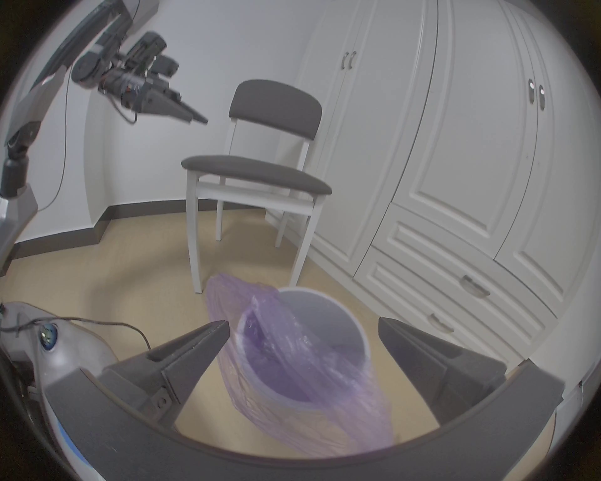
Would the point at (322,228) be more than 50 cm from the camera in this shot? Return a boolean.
true
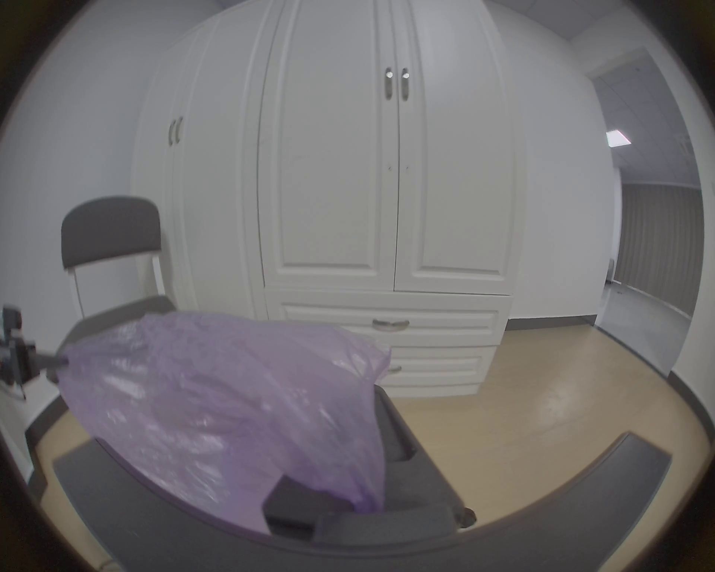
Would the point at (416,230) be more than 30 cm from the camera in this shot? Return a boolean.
true
